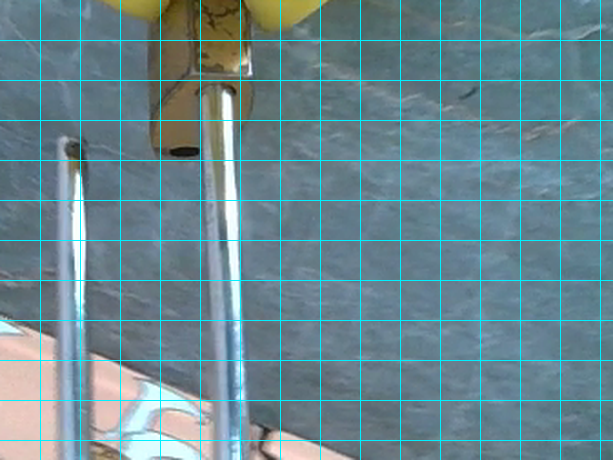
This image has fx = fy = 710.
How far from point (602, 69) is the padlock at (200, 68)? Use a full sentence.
Between the padlock at (200, 68) and point (602, 69), the distance is 2.7 inches.
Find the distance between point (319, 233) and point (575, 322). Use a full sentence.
The actual distance between point (319, 233) and point (575, 322) is close to 1.8 inches.
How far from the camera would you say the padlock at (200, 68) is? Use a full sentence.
The padlock at (200, 68) appears at a camera distance of 3.2 inches.
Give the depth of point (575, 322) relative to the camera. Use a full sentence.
Point (575, 322) is at a depth of 5.0 inches.
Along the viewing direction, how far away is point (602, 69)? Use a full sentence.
The z-distance from the camera to point (602, 69) is 4.6 inches.
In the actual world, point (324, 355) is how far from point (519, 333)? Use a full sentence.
The vector from point (324, 355) to point (519, 333) has a length of 1.3 inches.
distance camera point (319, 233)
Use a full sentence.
Seen from the camera, point (319, 233) lies at a depth of 4.9 inches.
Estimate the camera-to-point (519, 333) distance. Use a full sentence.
The depth of point (519, 333) is 5.0 inches.
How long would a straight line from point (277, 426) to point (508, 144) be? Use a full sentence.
The actual distance between point (277, 426) and point (508, 144) is close to 2.5 inches.
